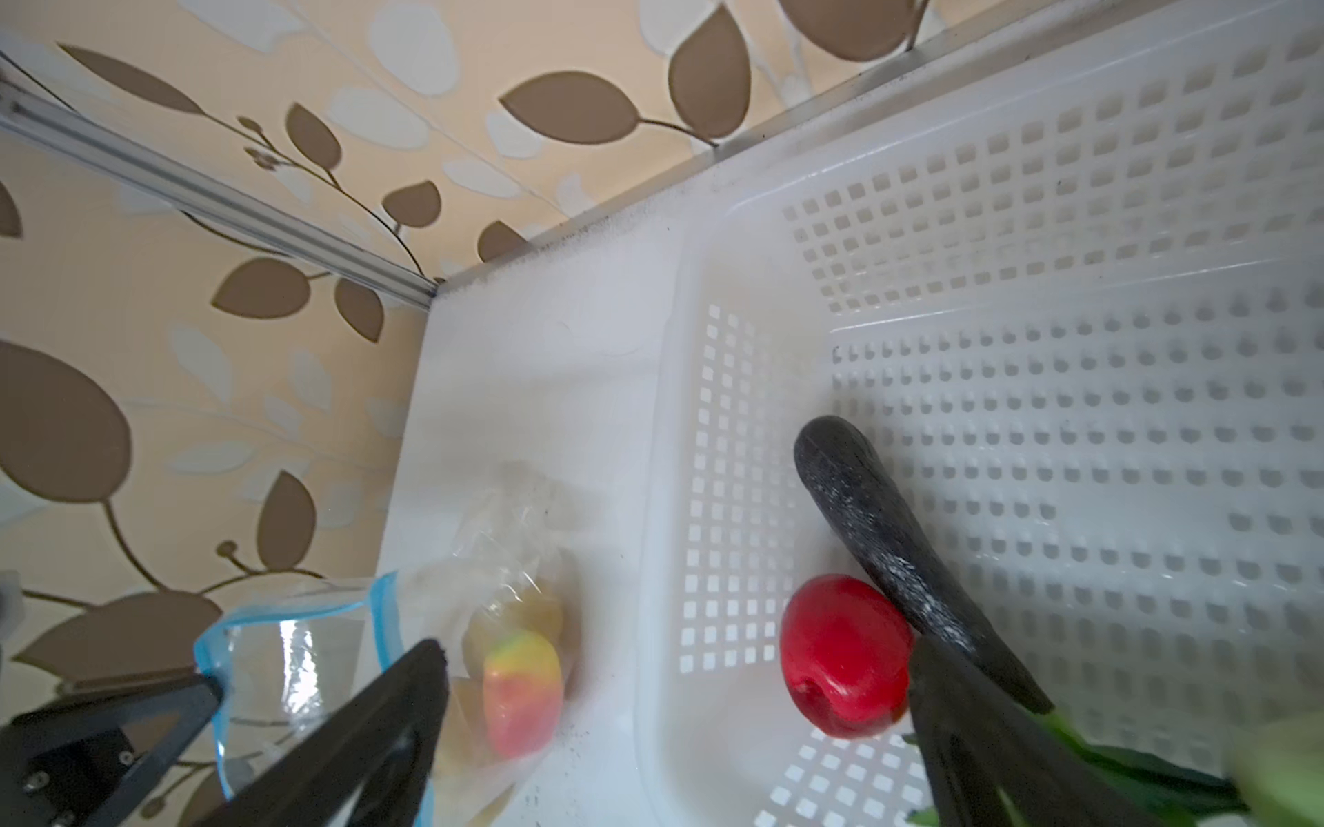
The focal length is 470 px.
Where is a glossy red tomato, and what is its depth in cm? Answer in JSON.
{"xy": [848, 639], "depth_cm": 19.7}
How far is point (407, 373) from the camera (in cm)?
70.5
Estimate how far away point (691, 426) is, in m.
0.224
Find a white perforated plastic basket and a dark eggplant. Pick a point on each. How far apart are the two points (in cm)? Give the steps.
White perforated plastic basket: pixel (1027, 280), depth ≈ 22.6 cm
Dark eggplant: pixel (871, 518), depth ≈ 21.8 cm
Difference across the image ≈ 13.3 cm
Depth difference = 22.6 - 21.8 = 0.8 cm
Total distance = √(difference across the image² + depth difference²) = √(13.3² + 0.8²) = 13.3 cm
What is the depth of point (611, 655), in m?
0.340
